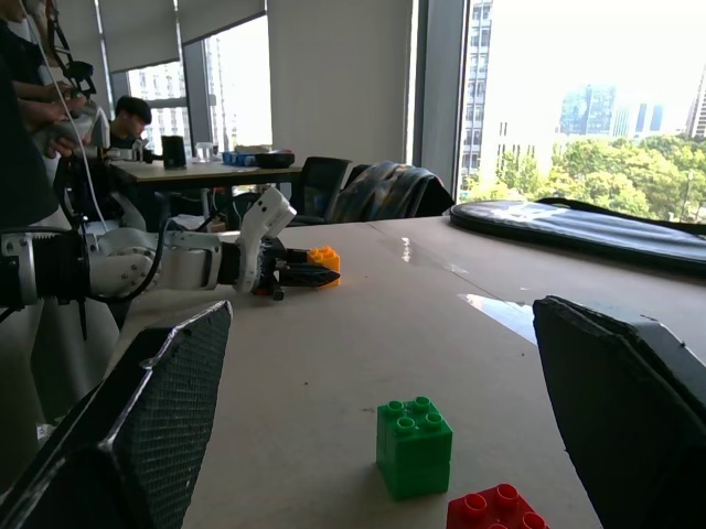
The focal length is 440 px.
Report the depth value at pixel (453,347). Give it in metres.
0.38
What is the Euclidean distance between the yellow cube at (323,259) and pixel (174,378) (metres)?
0.45
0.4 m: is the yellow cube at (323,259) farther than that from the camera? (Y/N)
Y
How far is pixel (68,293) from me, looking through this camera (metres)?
0.40
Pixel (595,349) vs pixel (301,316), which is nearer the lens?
pixel (595,349)
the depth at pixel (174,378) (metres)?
0.07
